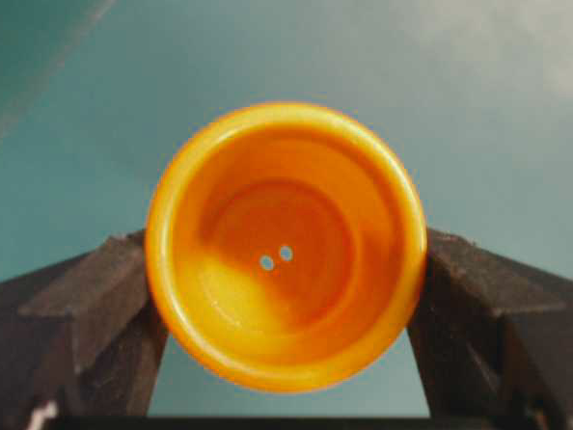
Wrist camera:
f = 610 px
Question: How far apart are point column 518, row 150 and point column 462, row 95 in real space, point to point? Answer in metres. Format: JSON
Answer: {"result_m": 0.033}

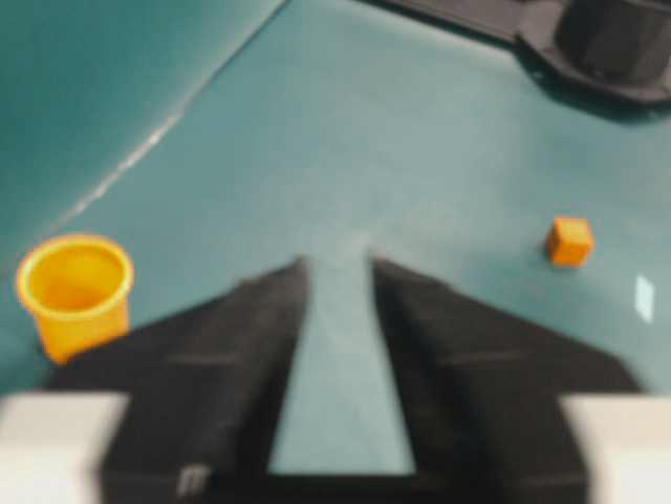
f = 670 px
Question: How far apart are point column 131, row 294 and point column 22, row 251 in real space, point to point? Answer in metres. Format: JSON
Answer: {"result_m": 0.086}

